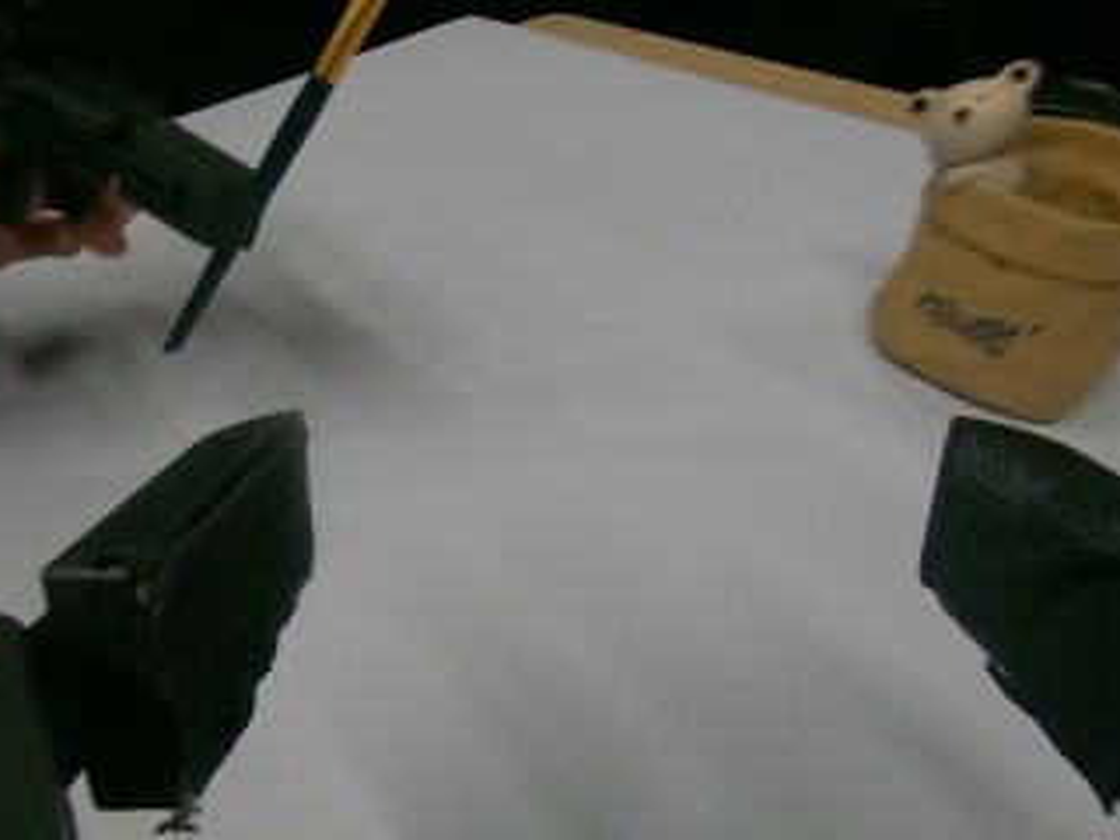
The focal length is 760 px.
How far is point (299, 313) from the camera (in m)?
0.35
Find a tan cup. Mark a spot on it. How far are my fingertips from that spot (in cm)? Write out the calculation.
Where the fingertips would meet: pixel (601, 463), depth ≈ 11.2 cm
Tan cup: pixel (1013, 306), depth ≈ 23.7 cm
Ahead = object depth − fingertip depth = 23.7 − 11.2 = 12.5 cm
Right of the fingertips ≈ 13.9 cm
Down from the fingertips ≈ -4.2 cm
Distance = √(ahead² + right² + down²) = √(12.5² + 13.9² + (-4.2)²) = 19.2 cm
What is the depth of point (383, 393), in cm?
30.4
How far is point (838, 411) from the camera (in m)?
0.28
